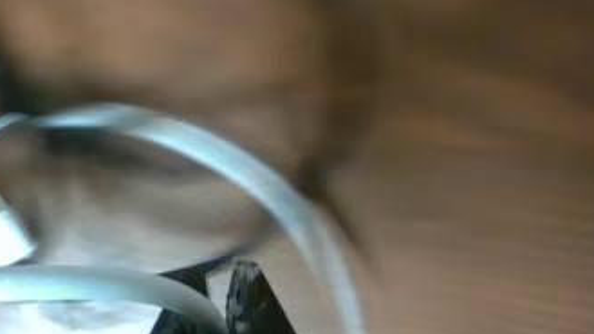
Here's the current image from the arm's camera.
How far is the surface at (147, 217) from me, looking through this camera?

It's 18.8 centimetres away.

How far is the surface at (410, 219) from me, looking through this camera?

It's 19.4 centimetres away.

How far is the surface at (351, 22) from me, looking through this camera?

It's 19.3 centimetres away.

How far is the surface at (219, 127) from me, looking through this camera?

It's 19.0 centimetres away.

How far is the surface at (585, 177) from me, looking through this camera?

It's 19.8 centimetres away.

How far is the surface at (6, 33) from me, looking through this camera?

It's 18.4 centimetres away.

